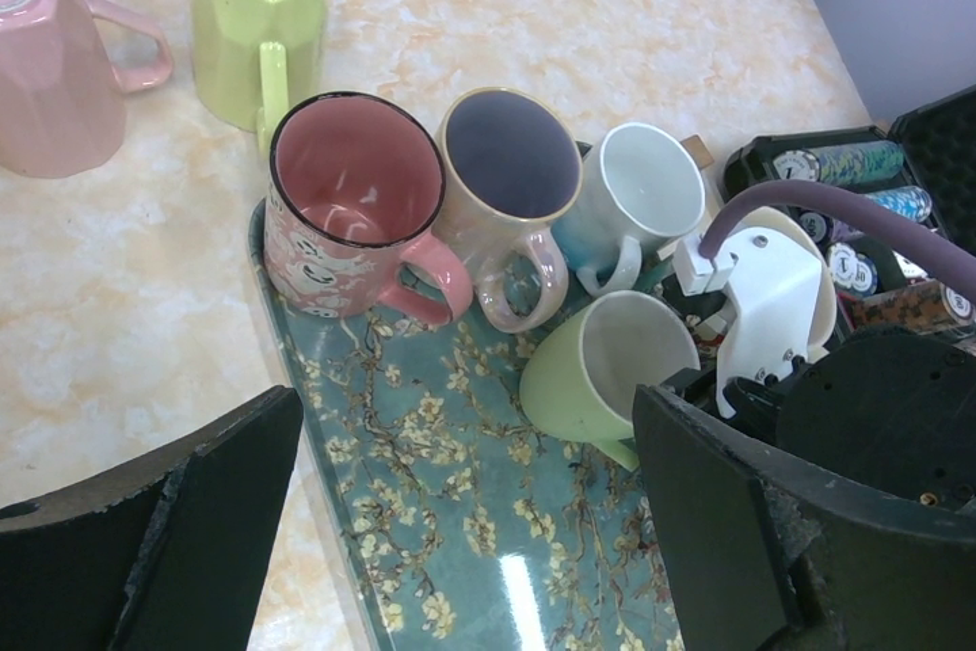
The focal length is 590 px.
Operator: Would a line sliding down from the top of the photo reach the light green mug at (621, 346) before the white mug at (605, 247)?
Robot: no
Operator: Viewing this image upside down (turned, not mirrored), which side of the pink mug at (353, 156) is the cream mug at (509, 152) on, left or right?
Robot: left
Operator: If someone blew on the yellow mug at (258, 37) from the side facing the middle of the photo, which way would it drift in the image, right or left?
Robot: left
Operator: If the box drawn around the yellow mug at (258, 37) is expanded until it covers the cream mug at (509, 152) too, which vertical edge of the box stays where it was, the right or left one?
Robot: left
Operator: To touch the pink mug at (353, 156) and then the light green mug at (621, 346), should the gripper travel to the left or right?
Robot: right
